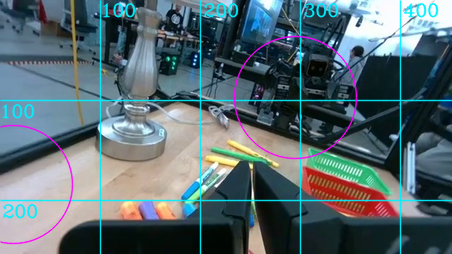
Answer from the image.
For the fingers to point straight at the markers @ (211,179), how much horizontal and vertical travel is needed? 0.040 meters left / 0.166 meters down
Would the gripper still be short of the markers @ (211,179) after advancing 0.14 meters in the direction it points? yes
